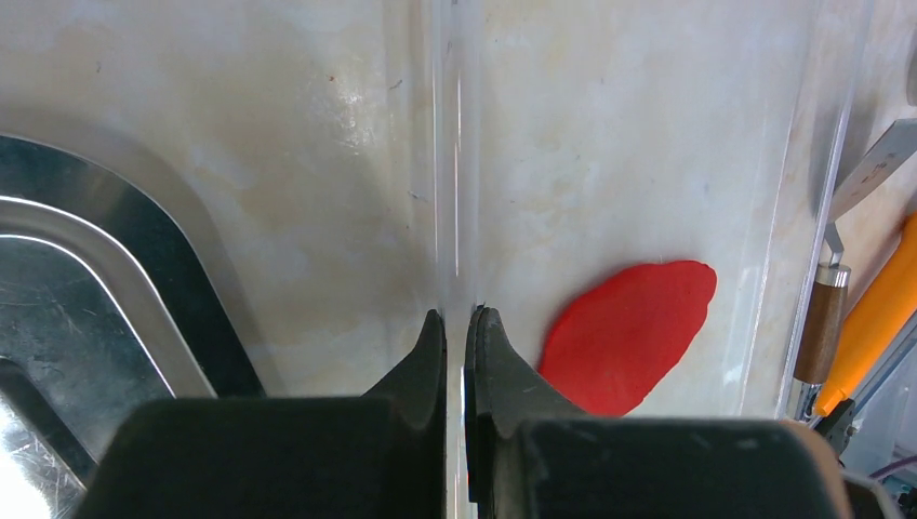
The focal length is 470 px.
Camera view: the rolling pin at pixel (884, 310) left or right of the gripper?
=> right
What advance is still needed to bring the fingertips level with the rolling pin at pixel (884, 310) in centimeters?
=> 13.0
